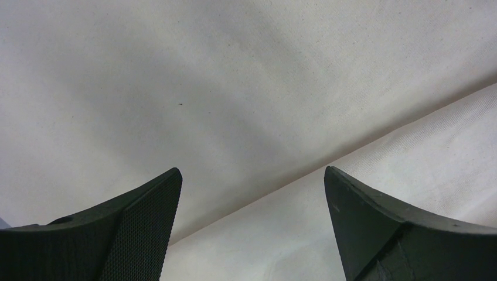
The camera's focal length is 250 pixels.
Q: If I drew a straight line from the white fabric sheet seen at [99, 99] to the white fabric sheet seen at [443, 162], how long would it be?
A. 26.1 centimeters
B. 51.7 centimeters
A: A
